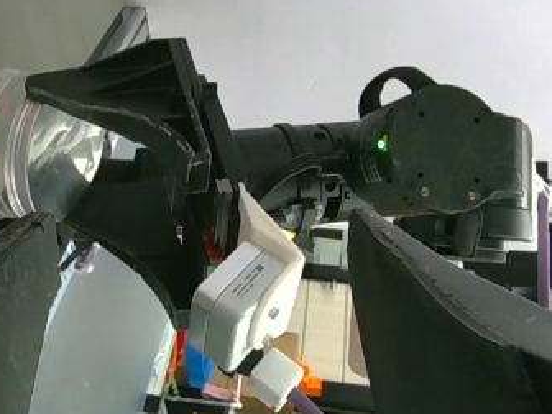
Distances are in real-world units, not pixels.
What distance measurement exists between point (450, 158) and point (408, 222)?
9.0 cm

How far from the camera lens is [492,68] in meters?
0.844

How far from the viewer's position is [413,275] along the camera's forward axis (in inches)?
4.17

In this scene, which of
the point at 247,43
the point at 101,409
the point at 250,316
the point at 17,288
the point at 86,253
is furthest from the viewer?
the point at 247,43

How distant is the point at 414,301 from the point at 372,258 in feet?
0.086

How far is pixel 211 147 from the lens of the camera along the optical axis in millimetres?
314

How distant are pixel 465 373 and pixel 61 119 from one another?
11.75 inches

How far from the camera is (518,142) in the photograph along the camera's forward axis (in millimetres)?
298

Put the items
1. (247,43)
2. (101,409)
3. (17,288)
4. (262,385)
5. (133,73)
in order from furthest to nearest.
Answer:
(247,43) → (101,409) → (133,73) → (262,385) → (17,288)

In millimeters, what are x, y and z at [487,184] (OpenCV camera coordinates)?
(91, -10, 292)

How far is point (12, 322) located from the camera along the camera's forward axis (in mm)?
112

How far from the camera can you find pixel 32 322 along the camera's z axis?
0.410 ft

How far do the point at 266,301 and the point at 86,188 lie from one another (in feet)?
0.563

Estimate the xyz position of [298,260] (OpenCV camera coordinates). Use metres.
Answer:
(0.009, 0.022, 0.275)

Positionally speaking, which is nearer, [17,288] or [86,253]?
[17,288]

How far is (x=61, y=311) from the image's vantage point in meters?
0.648

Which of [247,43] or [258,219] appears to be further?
[247,43]

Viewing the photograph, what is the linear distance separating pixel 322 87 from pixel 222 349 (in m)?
0.667

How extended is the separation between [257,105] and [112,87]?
2.032ft

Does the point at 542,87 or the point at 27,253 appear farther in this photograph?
the point at 542,87

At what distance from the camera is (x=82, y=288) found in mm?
700

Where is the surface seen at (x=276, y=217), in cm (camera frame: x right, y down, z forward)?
(0.0, 0.5, 33.7)

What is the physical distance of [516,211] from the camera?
0.375 m
